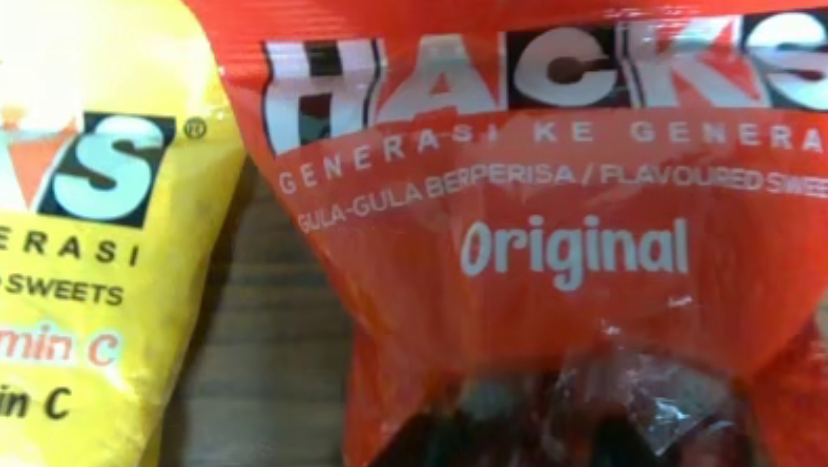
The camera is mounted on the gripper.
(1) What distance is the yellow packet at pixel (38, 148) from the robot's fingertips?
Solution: 86 mm away.
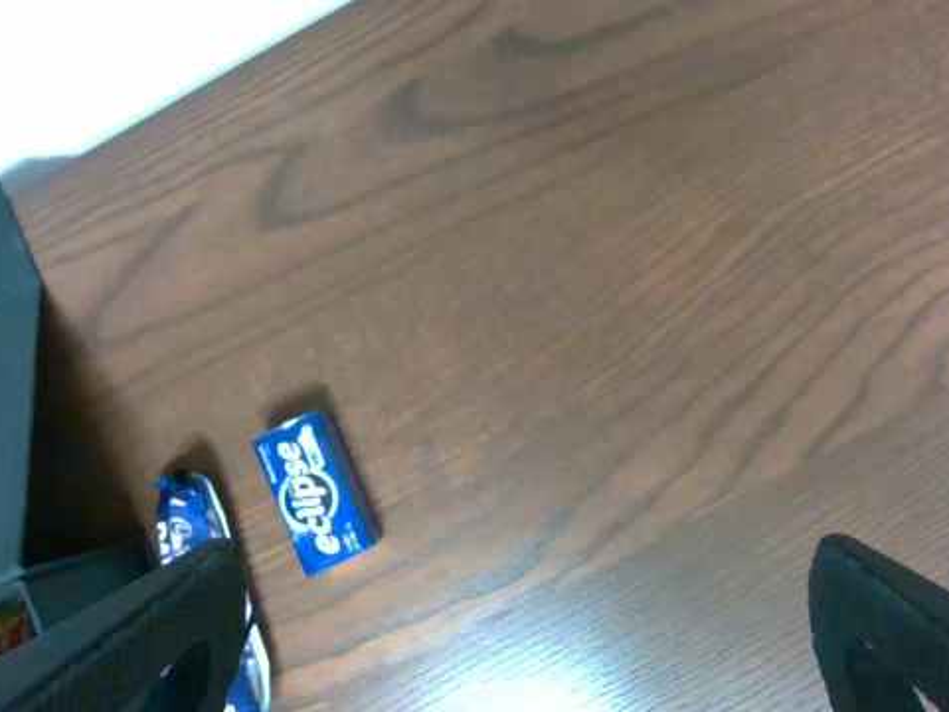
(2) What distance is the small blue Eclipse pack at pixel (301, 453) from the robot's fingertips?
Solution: 263 mm away.
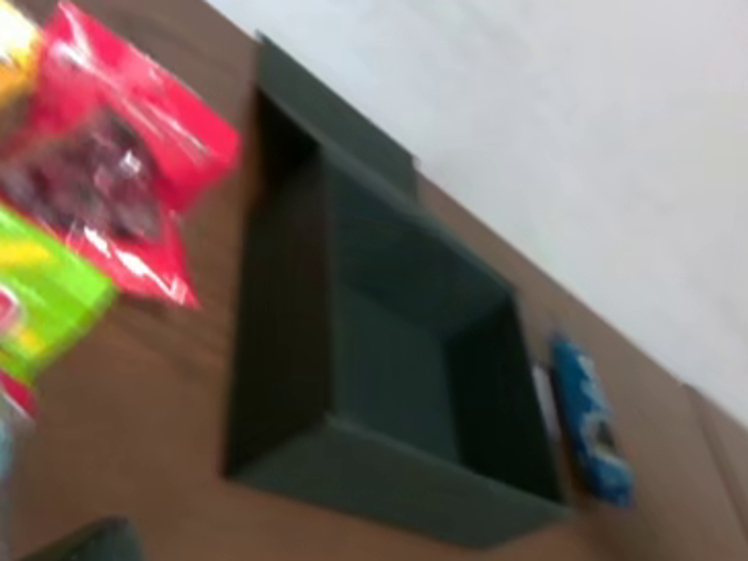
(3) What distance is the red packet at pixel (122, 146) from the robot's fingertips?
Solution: 297 mm away.
